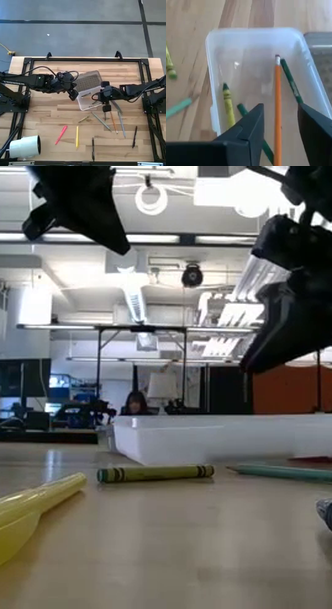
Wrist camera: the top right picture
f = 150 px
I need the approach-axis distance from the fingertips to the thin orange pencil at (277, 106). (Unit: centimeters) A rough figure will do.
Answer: 8 centimeters
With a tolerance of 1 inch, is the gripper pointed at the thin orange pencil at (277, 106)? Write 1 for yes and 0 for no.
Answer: 0
